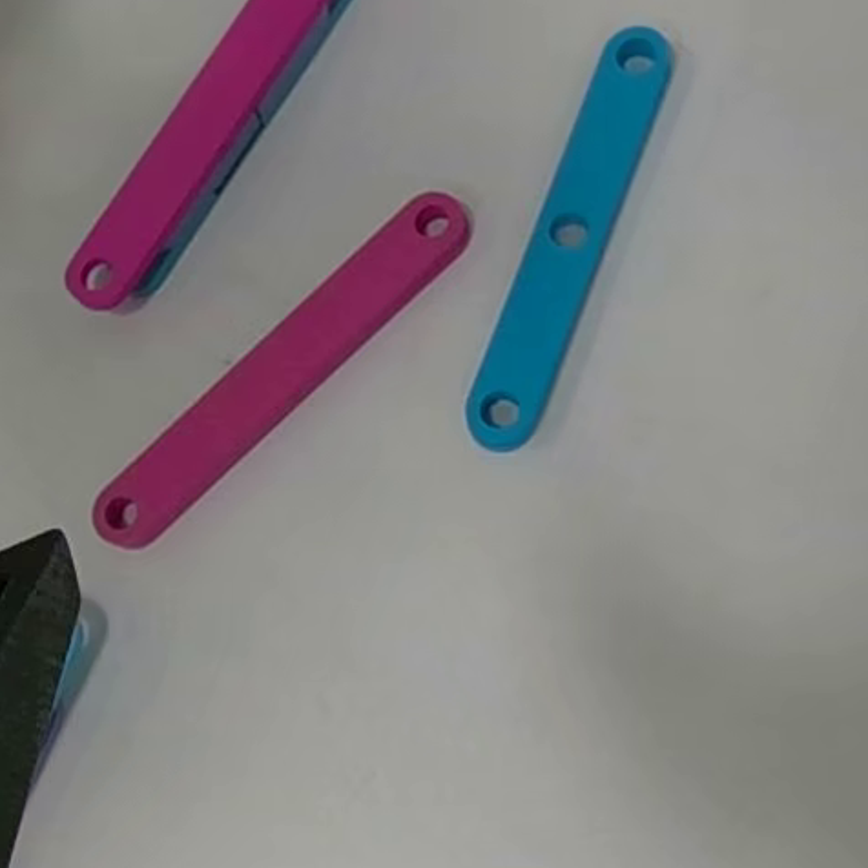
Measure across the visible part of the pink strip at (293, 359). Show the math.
Actual span ~ 12.8 cm
Endpoints: (103, 538), (460, 204)
Apparent span = sqrt((460 - 103)**2 + (538 - 204)**2) = 489 px
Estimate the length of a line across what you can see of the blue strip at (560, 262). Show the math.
Actual span ~ 11.9 cm
Endpoints: (489, 449), (649, 30)
Apparent span = sqrt((649 - 489)**2 + (449 - 30)**2) = 449 px
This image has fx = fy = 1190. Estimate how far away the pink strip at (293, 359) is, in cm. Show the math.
Distance = focal length * actual span / apparent span = 1190 * 12.8 / 489 = 31.1 cm
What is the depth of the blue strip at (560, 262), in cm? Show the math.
Distance = focal length * actual span / apparent span = 1190 * 11.9 / 449 = 31.5 cm
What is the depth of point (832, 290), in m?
0.291
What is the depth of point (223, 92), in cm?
32.5
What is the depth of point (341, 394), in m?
0.314
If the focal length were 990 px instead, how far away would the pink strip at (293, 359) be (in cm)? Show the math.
Distance = focal length * actual span / apparent span = 990 * 12.8 / 489 = 25.9 cm
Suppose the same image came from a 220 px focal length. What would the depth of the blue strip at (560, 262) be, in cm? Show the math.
Distance = focal length * actual span / apparent span = 220 * 11.9 / 449 = 5.8 cm
